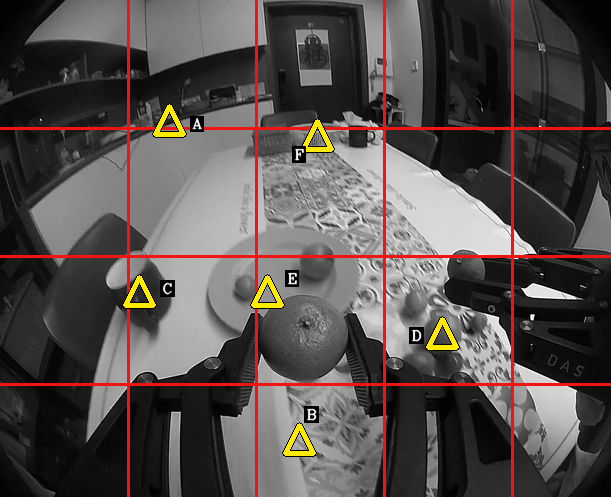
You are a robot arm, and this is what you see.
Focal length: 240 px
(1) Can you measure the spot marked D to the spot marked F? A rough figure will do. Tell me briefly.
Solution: Estimated: 937 mm.
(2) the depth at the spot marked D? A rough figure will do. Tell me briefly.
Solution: About 212 mm.
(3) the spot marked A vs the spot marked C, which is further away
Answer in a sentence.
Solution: The spot marked A is further.
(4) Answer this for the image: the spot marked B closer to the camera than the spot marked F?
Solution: yes
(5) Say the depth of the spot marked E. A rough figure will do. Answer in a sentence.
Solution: The camera is 328 mm from the spot marked E.
